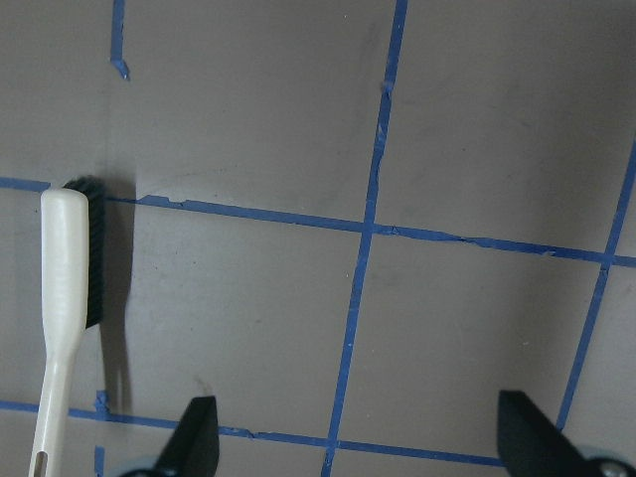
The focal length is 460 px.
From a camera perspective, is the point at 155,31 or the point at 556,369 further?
the point at 556,369

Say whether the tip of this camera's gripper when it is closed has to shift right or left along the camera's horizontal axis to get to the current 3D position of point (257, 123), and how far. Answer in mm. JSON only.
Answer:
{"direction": "left", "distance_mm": 70}

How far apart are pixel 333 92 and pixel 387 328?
236 mm

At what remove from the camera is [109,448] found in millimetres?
497

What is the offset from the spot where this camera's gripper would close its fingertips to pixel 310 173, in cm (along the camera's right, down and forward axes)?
(-2.1, -12.0, 27.9)

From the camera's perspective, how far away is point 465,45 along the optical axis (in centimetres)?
41.6

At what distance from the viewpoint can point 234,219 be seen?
1.470 ft

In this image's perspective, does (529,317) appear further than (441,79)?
Yes

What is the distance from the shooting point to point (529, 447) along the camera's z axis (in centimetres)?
12.4

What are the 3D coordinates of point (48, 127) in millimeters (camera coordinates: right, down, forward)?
(-255, -104, 432)

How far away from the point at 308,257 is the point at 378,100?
162mm

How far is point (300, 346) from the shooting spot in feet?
1.554

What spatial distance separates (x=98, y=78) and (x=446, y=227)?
0.354 metres

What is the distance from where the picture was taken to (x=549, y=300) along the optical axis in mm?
464

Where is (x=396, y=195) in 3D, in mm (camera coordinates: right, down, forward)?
(73, -42, 443)

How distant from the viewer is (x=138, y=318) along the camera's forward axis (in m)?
0.468

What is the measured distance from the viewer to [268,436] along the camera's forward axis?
1.620 ft

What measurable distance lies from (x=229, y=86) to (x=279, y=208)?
121 millimetres

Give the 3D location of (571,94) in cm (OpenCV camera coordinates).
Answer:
(23.2, -13.2, 42.5)

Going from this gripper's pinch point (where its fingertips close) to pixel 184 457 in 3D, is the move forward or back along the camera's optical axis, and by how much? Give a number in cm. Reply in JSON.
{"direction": "back", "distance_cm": 4.9}

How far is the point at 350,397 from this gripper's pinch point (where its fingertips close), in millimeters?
343

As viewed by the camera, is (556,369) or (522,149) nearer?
(522,149)

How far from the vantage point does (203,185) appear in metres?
0.442

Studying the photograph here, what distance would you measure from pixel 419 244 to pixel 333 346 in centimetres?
13.5

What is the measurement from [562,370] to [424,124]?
0.292 m
